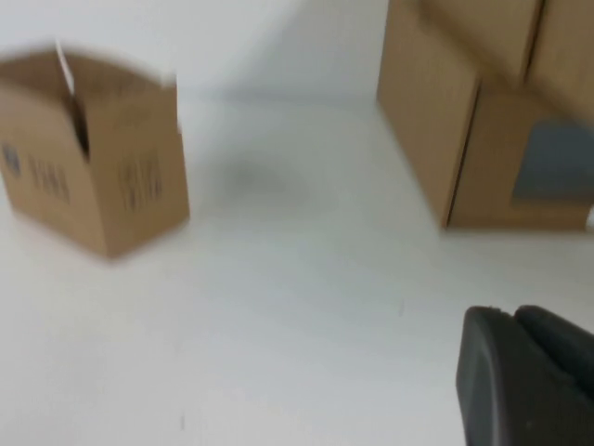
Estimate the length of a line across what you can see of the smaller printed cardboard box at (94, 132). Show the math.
True size ≈ 16.0 cm
Opposite edges: (94, 56), (94, 252)
Size in the image = 252 - 56 = 196 px
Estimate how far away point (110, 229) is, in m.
0.411
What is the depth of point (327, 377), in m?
0.337
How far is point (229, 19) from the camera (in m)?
0.717
